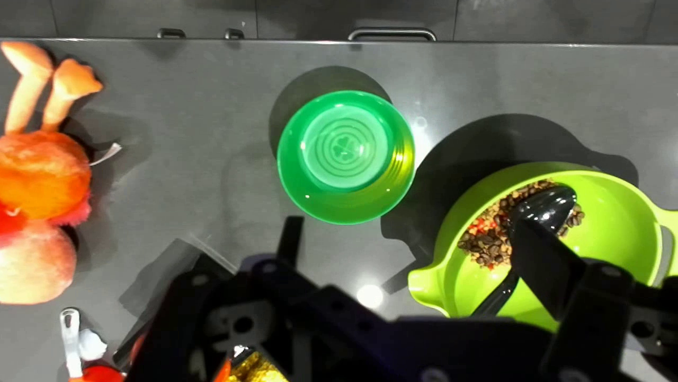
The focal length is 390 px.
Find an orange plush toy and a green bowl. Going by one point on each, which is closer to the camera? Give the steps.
Orange plush toy: pixel (45, 173), depth ≈ 31.5 cm
Green bowl: pixel (347, 142), depth ≈ 37.3 cm
Comparison: 31.5 < 37.3
Answer: orange plush toy
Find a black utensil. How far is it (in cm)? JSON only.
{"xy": [547, 207], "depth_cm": 36.2}
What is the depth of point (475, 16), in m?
1.245
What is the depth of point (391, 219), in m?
0.410
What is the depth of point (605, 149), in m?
0.386
